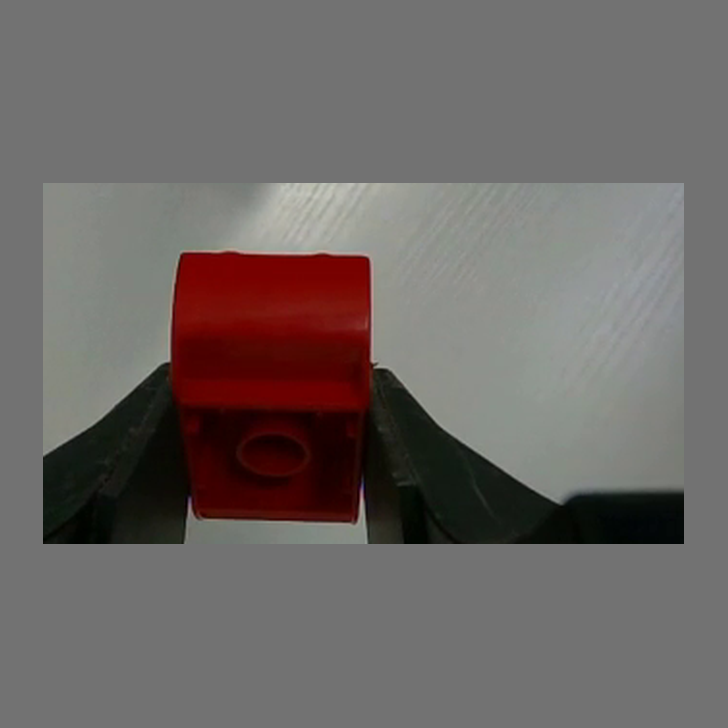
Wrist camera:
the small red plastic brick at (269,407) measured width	3.1 centimeters
